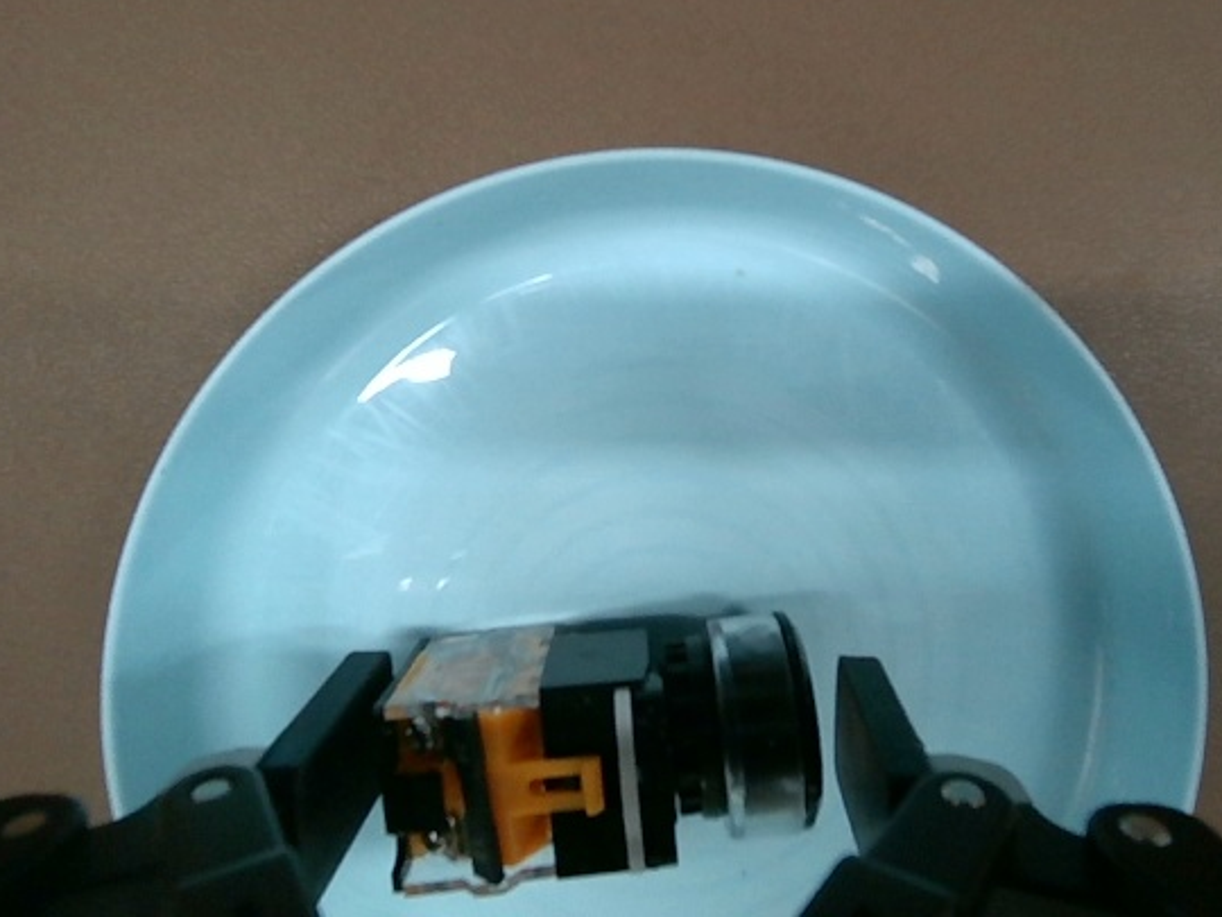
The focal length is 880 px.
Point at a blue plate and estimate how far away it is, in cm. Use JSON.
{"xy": [607, 383], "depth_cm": 15.9}
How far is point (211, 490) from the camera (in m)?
0.15
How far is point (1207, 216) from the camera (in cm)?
16.7
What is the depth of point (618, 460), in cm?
16.0
